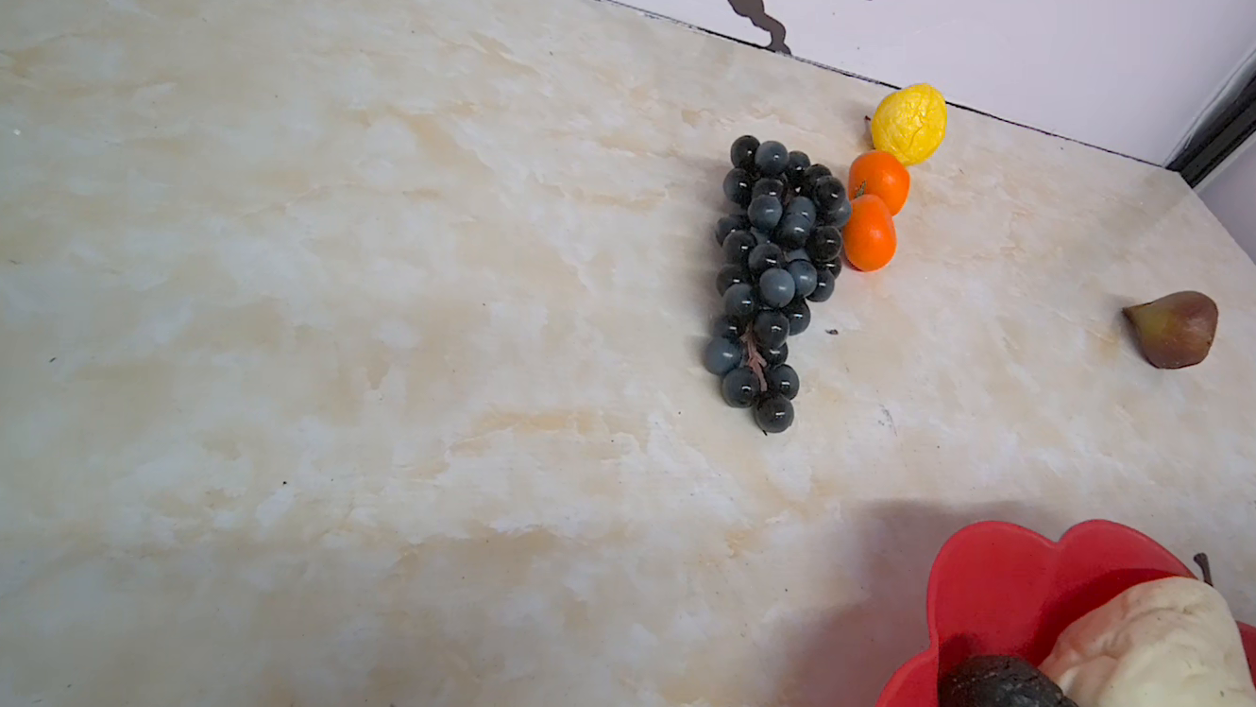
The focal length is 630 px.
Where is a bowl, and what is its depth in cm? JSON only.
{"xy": [1011, 587], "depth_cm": 26.4}
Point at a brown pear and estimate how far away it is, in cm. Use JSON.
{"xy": [1176, 322], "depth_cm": 44.8}
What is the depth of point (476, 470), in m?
0.25
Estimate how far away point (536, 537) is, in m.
0.24
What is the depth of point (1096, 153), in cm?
67.4
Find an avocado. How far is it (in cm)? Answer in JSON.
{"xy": [992, 685], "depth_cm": 22.2}
